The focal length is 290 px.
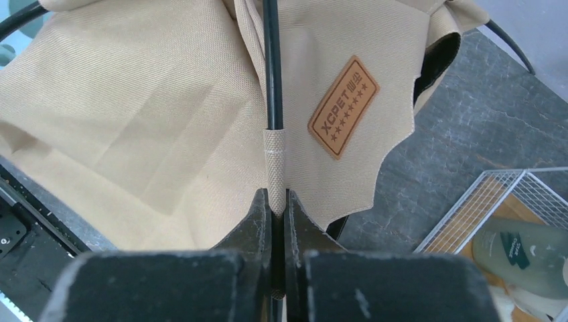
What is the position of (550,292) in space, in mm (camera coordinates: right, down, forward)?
(311, 152, 333)

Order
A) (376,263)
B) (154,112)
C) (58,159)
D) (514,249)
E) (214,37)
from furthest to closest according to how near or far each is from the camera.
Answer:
(514,249)
(58,159)
(154,112)
(214,37)
(376,263)

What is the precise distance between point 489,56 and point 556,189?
0.244m

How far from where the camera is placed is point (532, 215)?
44.6cm

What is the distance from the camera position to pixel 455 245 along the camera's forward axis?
43.2 cm

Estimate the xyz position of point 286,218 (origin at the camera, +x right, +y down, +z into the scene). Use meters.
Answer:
(0.001, 0.020, 0.103)

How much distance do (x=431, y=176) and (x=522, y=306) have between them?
0.209 metres

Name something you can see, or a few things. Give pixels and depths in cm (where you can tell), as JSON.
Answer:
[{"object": "brown leather label", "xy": [343, 107]}, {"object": "pole sleeve", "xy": [276, 168], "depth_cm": 10.8}]

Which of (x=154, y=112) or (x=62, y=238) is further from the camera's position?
(x=62, y=238)

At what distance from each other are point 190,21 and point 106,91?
6.8 centimetres

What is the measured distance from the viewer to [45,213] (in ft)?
1.561

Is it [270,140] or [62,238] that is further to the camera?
[62,238]

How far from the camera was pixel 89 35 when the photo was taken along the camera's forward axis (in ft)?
0.530

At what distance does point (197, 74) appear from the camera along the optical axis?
161 mm

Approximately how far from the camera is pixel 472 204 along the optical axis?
0.454 metres

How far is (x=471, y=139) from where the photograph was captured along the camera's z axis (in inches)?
18.58

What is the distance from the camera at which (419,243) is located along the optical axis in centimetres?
46.3

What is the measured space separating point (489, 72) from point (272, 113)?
1.723ft
